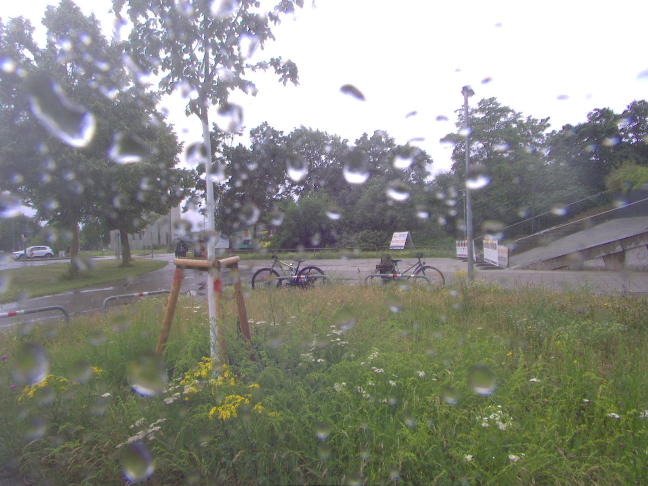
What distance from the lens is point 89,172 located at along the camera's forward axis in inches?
595

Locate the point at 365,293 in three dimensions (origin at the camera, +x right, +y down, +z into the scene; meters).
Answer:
(0.81, 0.94, 7.72)

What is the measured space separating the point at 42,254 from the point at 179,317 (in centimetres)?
5115

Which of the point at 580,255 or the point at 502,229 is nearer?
the point at 580,255

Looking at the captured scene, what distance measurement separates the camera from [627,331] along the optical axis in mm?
4316

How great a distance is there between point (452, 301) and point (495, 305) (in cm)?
65

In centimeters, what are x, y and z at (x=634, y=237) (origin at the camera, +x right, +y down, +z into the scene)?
(1018, -15, 1327)

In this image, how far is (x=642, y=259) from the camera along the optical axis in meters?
13.2

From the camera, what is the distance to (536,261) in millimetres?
15067

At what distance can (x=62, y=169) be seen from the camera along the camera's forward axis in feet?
47.8

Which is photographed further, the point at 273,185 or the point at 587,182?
the point at 273,185

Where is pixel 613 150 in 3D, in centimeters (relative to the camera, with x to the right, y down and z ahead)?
(2860, -880, 4006)

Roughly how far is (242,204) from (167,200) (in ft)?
71.8

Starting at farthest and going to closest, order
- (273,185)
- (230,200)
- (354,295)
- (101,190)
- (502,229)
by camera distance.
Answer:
(273,185) → (230,200) → (502,229) → (101,190) → (354,295)

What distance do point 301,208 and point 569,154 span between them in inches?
992

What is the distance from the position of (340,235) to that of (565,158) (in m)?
22.2

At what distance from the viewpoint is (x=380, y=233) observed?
132ft

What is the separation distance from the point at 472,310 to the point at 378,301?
1527mm

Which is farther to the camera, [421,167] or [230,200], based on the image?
[230,200]

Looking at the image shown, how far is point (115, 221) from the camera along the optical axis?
26.4m

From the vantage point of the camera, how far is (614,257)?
13.5 m

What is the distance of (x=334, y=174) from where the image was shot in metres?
54.9

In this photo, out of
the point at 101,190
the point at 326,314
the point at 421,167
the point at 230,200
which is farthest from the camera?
the point at 230,200
